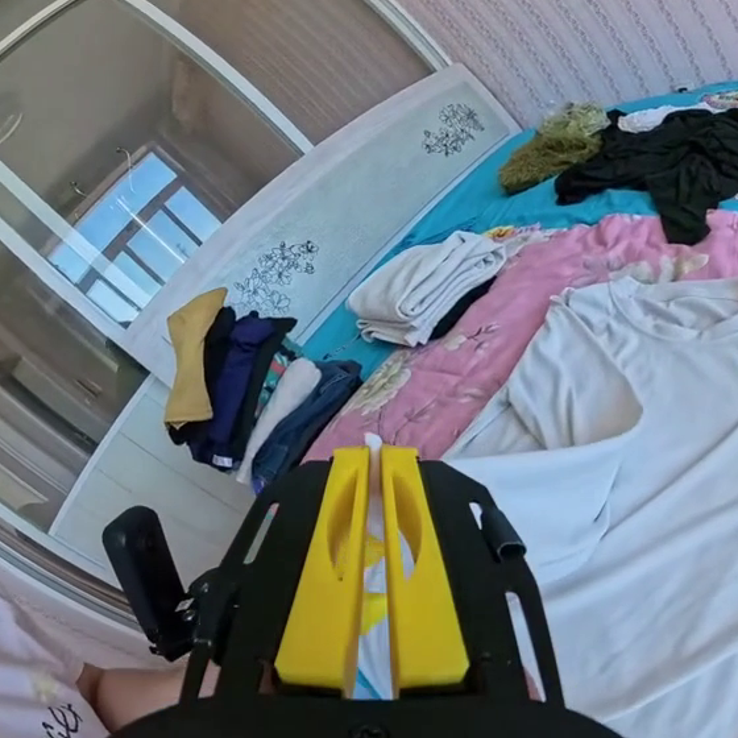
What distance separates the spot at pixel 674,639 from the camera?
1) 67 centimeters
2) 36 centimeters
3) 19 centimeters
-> 3) 19 centimeters
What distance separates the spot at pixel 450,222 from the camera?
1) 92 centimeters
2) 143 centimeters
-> 2) 143 centimeters
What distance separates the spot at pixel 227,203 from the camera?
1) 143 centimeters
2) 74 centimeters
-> 1) 143 centimeters
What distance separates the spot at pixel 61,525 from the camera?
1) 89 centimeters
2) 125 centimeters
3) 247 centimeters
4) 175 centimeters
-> 2) 125 centimeters
